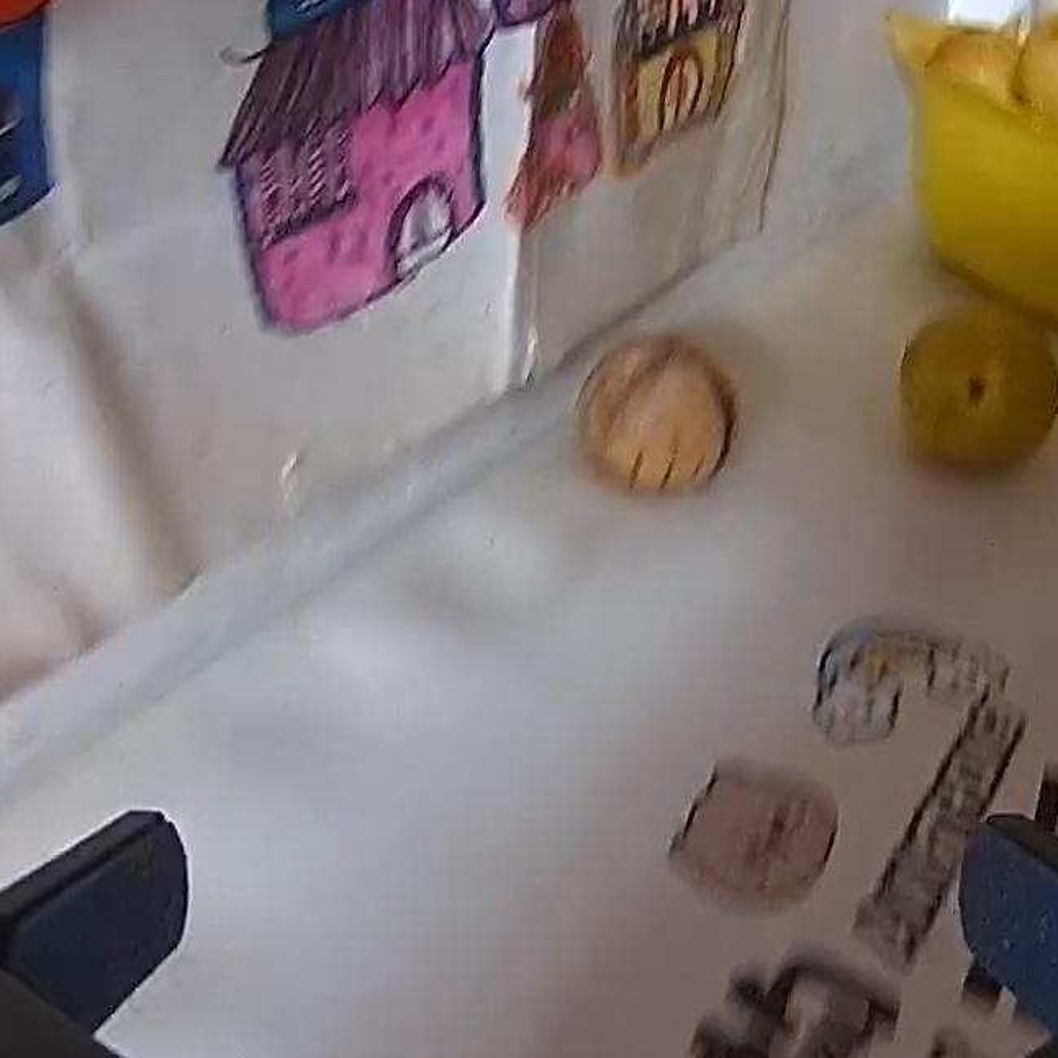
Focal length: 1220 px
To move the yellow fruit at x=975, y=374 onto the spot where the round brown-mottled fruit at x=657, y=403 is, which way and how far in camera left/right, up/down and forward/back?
left: 0.10 meters, then down: 0.01 meters, then back: 0.01 meters
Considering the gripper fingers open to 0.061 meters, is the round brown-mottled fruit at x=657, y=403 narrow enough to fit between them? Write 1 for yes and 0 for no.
1
